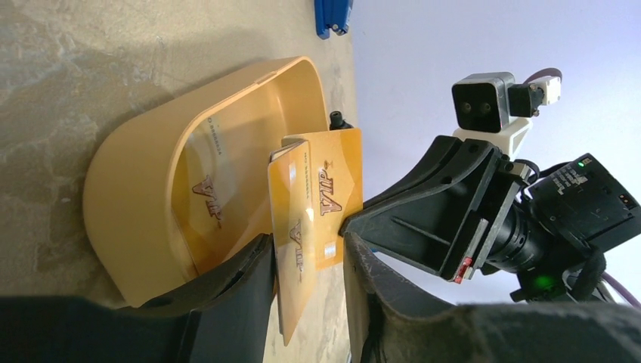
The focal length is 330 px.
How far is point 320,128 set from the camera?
10.35 inches

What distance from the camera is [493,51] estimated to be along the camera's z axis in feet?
1.803

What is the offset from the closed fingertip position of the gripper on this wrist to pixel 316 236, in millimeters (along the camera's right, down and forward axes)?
(3, 4, 37)

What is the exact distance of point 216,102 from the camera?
126mm

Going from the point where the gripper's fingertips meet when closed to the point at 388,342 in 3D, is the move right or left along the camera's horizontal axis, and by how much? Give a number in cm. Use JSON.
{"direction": "right", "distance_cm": 1.9}

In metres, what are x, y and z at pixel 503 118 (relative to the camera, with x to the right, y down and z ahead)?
(0.134, -0.050, 0.244)

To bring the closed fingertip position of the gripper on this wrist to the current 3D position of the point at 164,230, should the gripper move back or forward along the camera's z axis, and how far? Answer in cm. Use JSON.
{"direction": "back", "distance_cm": 5.0}

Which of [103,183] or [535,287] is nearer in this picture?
[103,183]

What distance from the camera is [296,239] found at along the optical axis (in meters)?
0.151

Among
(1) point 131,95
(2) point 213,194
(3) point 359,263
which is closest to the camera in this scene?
(3) point 359,263

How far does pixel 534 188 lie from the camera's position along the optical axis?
0.266m

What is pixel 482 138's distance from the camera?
0.844 ft

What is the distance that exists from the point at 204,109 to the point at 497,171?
20.0 cm

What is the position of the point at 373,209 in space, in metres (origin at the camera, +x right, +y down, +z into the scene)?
(0.031, 0.016, 0.207)

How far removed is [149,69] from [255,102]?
0.088 m

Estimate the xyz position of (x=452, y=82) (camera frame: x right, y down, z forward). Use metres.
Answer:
(0.229, -0.184, 0.582)

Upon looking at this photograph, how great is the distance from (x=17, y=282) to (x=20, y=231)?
0.60 inches

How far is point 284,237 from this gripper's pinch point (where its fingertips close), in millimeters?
14

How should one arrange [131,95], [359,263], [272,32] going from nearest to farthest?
1. [359,263]
2. [131,95]
3. [272,32]

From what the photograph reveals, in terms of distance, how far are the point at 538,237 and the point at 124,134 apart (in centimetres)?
30.4

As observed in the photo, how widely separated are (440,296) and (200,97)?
72.7 centimetres

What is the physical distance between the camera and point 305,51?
343 mm

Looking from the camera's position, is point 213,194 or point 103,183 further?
point 213,194

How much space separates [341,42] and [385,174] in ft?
0.912

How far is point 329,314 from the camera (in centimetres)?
42.8

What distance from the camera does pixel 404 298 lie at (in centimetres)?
7.5
